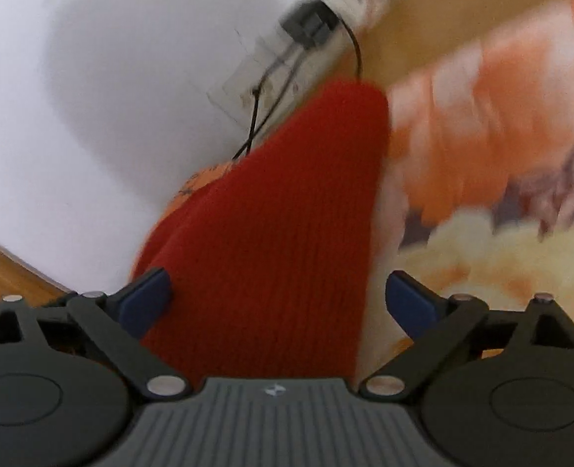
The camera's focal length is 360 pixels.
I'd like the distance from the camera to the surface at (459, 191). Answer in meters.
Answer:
About 0.206 meters from the camera.
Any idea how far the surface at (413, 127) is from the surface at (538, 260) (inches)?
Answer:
That's roughly 5.7 inches.
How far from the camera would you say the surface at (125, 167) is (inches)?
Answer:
Around 16.2 inches.
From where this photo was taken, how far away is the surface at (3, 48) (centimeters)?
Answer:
Somewhere near 28.7 centimeters.
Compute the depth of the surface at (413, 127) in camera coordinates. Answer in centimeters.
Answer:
Looks like 25.7 centimeters.
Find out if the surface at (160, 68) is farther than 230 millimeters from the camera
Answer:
yep
